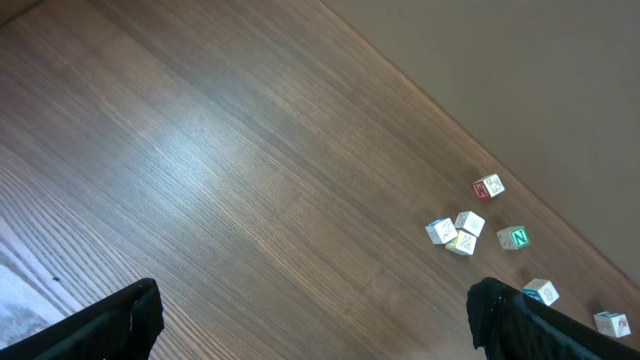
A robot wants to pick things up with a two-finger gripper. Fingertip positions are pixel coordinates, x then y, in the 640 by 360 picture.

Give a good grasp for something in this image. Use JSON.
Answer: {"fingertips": [[505, 220], [516, 255]]}

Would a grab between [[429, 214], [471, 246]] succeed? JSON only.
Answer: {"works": true}

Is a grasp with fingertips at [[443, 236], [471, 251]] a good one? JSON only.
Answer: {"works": false, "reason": "finger_hits_object"}

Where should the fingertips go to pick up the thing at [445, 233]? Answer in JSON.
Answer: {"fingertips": [[447, 216], [456, 261]]}

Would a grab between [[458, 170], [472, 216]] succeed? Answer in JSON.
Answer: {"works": false, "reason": "misses"}

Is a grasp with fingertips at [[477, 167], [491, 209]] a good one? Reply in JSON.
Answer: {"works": true}

